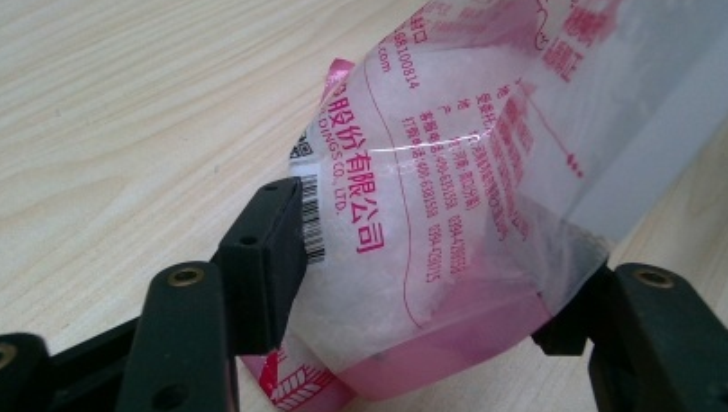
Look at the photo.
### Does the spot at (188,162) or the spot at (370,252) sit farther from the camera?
the spot at (188,162)

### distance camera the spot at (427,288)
0.079 metres

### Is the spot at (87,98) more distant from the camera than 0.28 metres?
no

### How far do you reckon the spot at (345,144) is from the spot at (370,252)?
0.027 metres

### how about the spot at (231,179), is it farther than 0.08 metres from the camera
yes

